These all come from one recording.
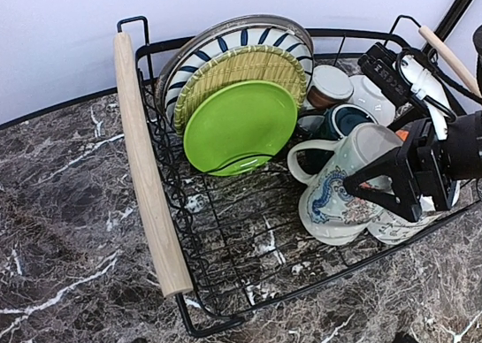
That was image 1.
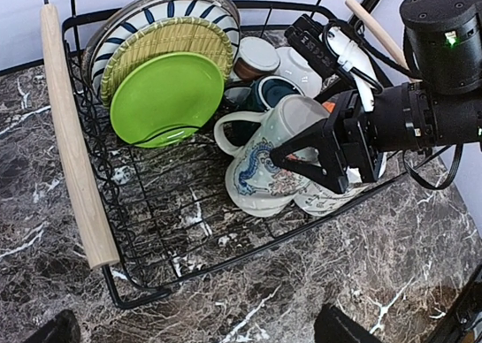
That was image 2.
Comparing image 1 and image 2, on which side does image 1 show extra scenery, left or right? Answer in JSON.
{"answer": "left"}
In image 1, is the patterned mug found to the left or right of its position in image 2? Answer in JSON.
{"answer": "right"}
